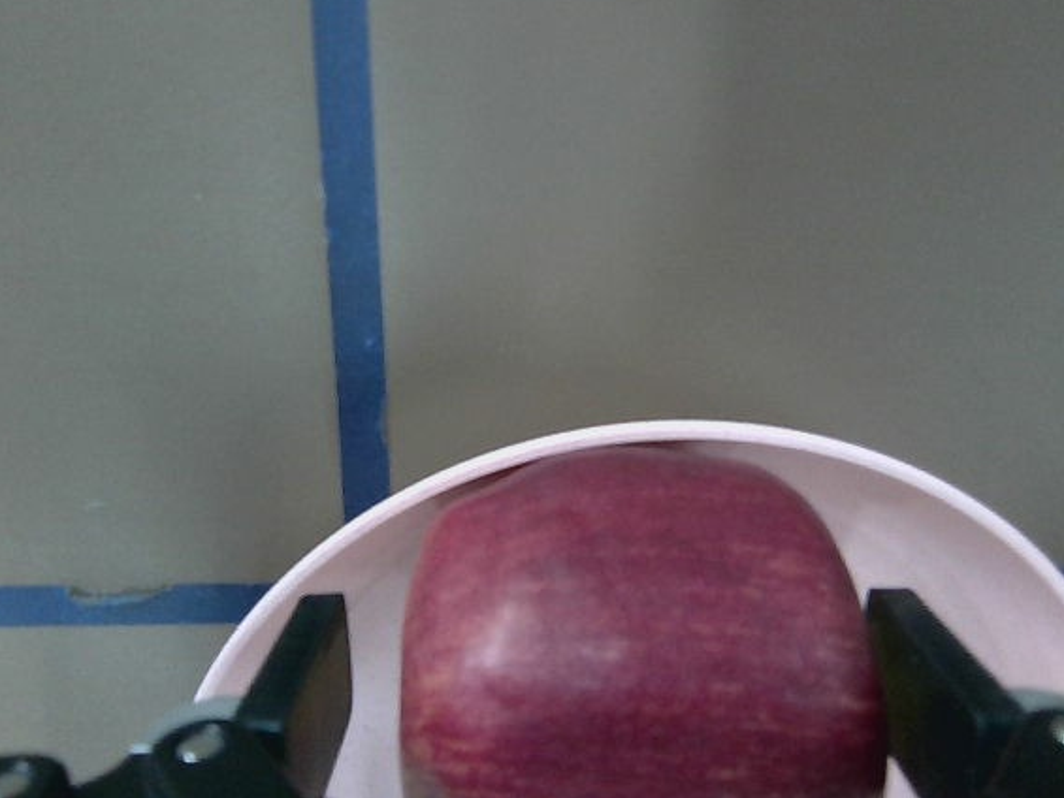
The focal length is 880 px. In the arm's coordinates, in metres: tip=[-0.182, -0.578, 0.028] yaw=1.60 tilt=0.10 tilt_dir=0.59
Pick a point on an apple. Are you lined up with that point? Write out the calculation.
Apple: at (641, 680)
Going straight down, the gripper lands at: (604, 618)
Offset right in the image ≈ 0.000 m
Offset up in the image ≈ 0.019 m (measured parallel to the ground, though from here the point appears below the landing spot)
Image right, in the arm's axes = (cos(yaw), sin(yaw)) = (cos(1.60), sin(1.60)) = (-0.029, 1.000)
Image up, in the arm's axes = (-sin(yaw), cos(yaw)) = (-1.000, -0.029)
Move = offset right × image right + offset up × image up = 0.000 × (-0.029, 1.000) + 0.019 × (-1.000, -0.029) = (-0.019, -0.001) m
Goal = tip + move = (-0.182, -0.578) + (-0.019, -0.001) = (-0.201, -0.579) m
Length of the move = √((-0.019)² + (-0.001)²) = 0.019 m
Lined up (within 0.02 m)? 0.019 < 0.02, so yes
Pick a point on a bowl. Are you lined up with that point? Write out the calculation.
Bowl: at (908, 529)
Going straight down, the gripper lands at: (604, 618)
Offset right in the image ≈ 0.060 m
Offset up in the image ≈ 0.010 m
Image right, in the arm's axes = (cos(yaw), sin(yaw)) = (cos(1.60), sin(1.60)) = (-0.029, 1.000)
Image up, in the arm's axes = (-sin(yaw), cos(yaw)) = (-1.000, -0.029)
Move = offset right × image right + offset up × image up = 0.060 × (-0.029, 1.000) + 0.010 × (-1.000, -0.029) = (-0.012, 0.060) m
Goal = tip + move = (-0.182, -0.578) + (-0.012, 0.060) = (-0.194, -0.518) m
Length of the move = √((-0.012)² + 0.060²) = 0.061 m
Lined up (within 0.02 m)? 0.061 ≥ 0.02, so no
